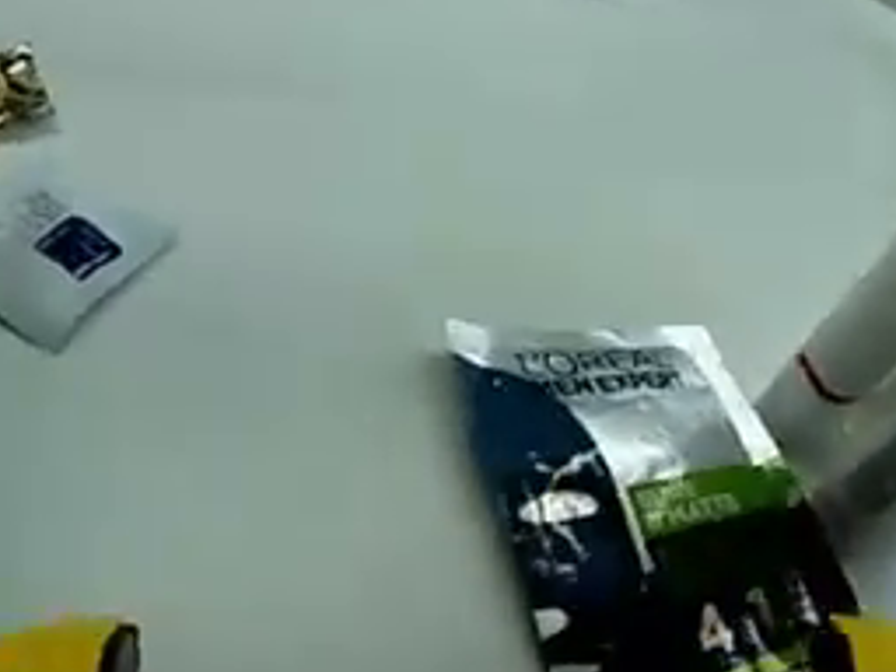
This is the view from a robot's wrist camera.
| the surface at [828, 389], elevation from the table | 35 mm |
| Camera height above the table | 174 mm |
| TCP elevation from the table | 57 mm |
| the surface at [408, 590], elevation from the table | 0 mm |
